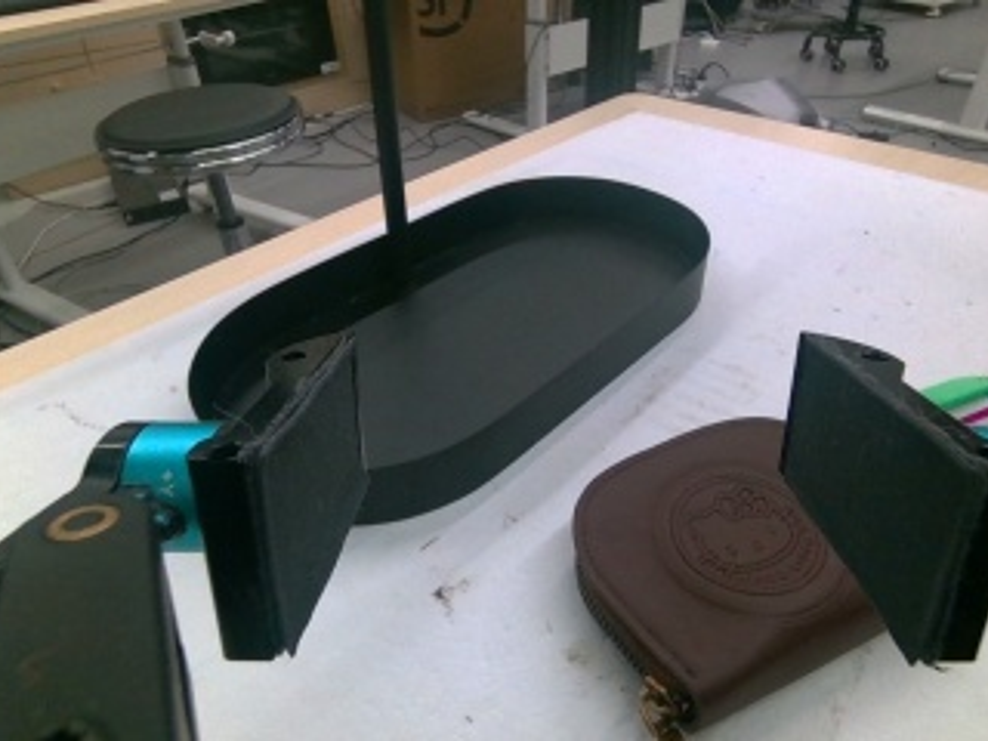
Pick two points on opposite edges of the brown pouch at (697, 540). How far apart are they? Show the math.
True span ~ 8.6 cm
Opposite edges: (652, 449), (772, 690)
Apparent span = sqrt((772 - 652)**2 + (690 - 449)**2) = 269 px
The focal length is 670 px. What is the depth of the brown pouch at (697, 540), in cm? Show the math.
Depth = focal length * true span / apparent span = 670 * 8.6 / 269 = 21.4 cm
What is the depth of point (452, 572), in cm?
23.9
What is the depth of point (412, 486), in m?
0.250
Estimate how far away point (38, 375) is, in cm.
34.5
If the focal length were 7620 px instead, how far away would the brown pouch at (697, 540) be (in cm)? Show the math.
Depth = focal length * true span / apparent span = 7620 * 8.6 / 269 = 243.6 cm
